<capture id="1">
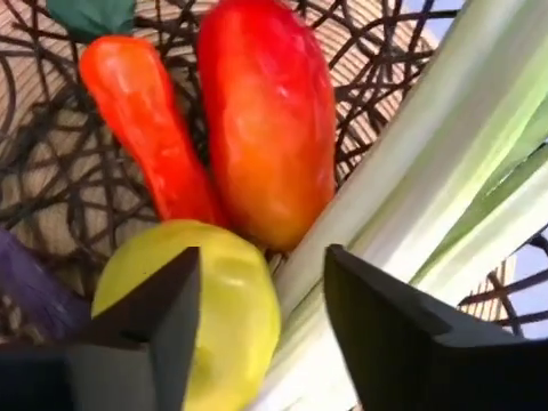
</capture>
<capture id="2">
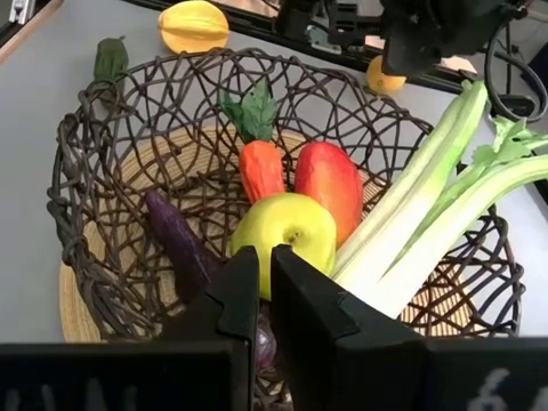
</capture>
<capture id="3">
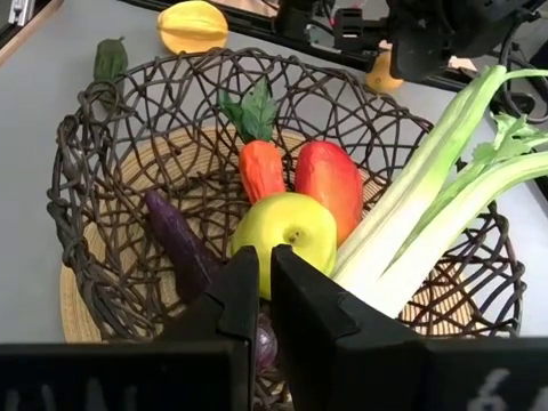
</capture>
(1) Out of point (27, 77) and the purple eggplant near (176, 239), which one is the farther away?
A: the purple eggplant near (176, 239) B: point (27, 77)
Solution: B
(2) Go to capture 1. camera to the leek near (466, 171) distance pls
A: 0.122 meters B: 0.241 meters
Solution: A
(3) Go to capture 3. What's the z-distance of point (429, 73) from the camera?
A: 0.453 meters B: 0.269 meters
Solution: A
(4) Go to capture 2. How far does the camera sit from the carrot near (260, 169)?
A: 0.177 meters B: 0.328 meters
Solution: B
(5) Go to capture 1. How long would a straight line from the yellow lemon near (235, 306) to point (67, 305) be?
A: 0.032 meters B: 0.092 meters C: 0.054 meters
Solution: B
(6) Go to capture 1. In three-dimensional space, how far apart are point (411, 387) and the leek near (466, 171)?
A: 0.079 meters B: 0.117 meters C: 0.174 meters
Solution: A
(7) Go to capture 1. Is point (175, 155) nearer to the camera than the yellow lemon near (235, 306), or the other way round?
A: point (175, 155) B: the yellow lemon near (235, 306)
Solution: B
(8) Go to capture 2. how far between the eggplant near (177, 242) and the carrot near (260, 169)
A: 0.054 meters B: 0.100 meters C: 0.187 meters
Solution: B
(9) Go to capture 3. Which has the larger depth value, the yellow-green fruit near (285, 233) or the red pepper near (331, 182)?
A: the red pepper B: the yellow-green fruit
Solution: A
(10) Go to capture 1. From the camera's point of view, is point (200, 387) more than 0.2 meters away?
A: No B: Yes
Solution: A
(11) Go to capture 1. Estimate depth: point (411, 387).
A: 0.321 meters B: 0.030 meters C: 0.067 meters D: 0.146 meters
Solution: C
